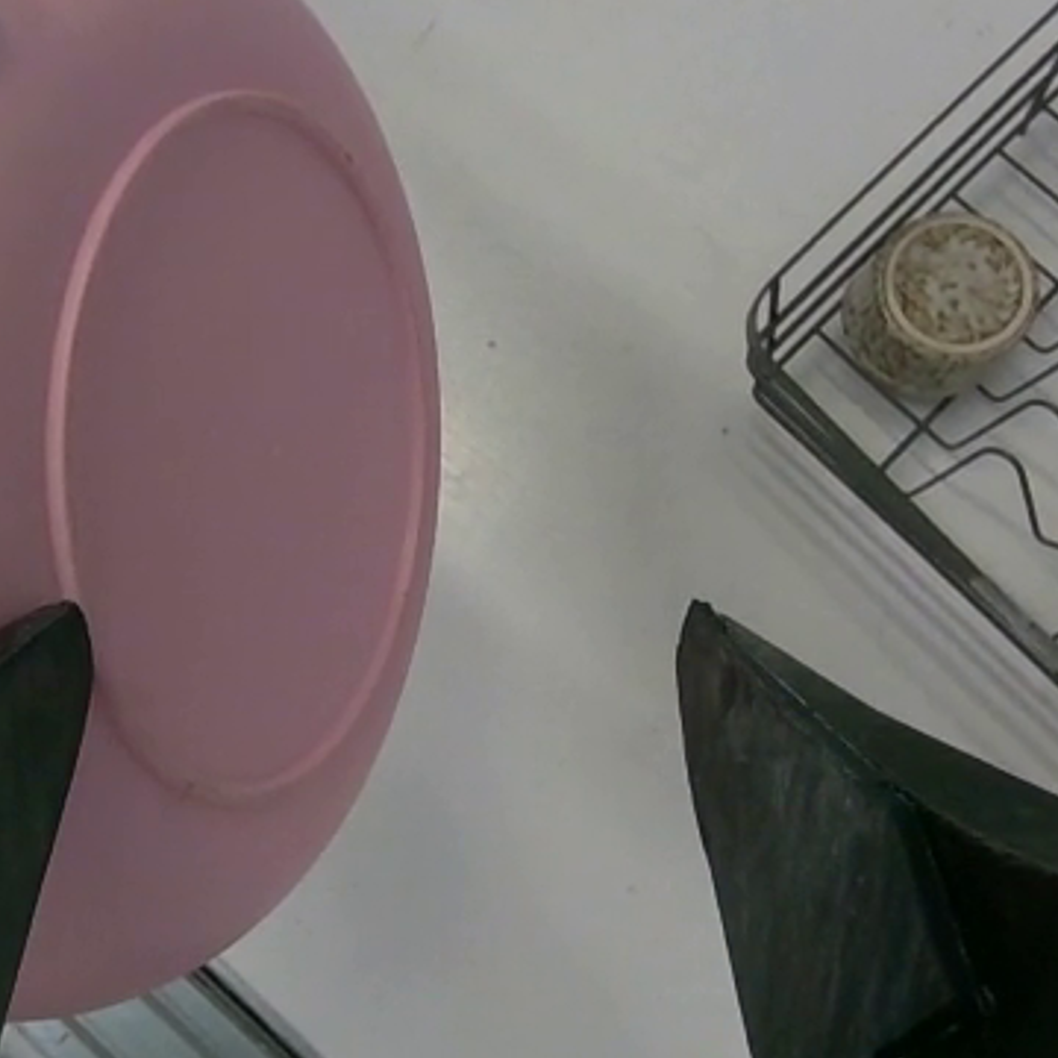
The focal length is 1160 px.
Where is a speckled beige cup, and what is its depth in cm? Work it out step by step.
Location: (944, 295)
Edge pixels: (869, 373), (1009, 234)
Size in pixels = √((1009 - 869)² + (373 - 234)²) = 197 px
Real size ≈ 7.7 cm
Depth = focal length · real size / size in pixels = 1160 · 7.7 / 197 = 45.3 cm
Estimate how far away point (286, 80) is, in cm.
20.0
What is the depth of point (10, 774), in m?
0.123
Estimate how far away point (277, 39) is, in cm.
19.9
